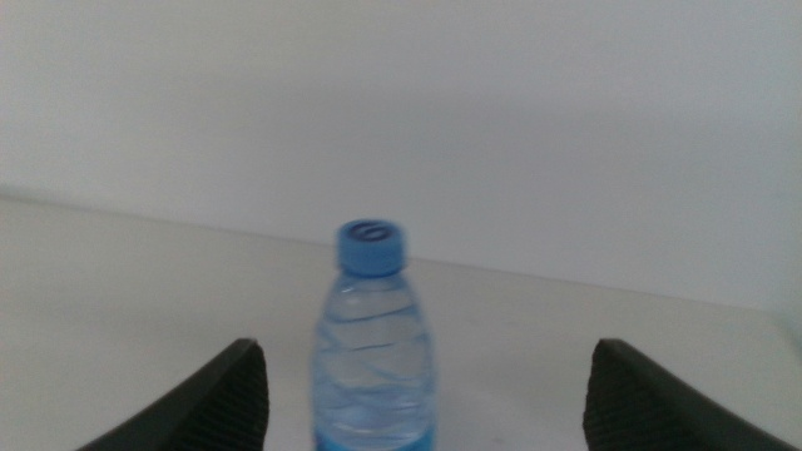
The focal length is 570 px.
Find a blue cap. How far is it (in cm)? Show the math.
Position in the image: (369, 237)
Endpoints: (337, 248), (402, 248)
Size in the image = 402 - 337 = 65 px
Physical size: about 2.7 cm
Distance from the camera = focal length * physical size / size in the image = 570 * 2.7 / 65 = 23.7 cm
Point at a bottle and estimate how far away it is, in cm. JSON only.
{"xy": [371, 357], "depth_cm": 24.4}
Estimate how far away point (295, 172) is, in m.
0.560
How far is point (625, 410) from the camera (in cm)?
10.1
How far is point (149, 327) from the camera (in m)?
0.445
